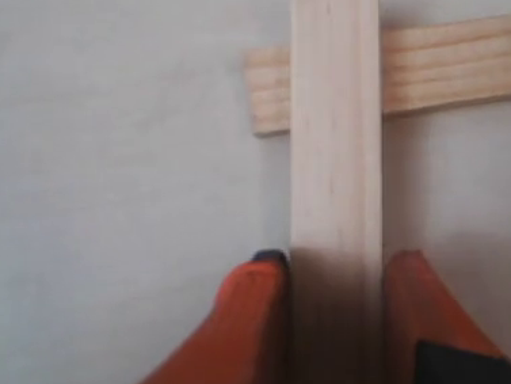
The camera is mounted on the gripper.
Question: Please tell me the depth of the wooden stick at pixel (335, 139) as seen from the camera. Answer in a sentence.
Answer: The wooden stick at pixel (335, 139) sits about 12.3 centimetres away.

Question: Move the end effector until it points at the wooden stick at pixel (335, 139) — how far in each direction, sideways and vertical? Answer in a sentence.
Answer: Slide 0.1 centimetres left and 2.6 centimetres up.

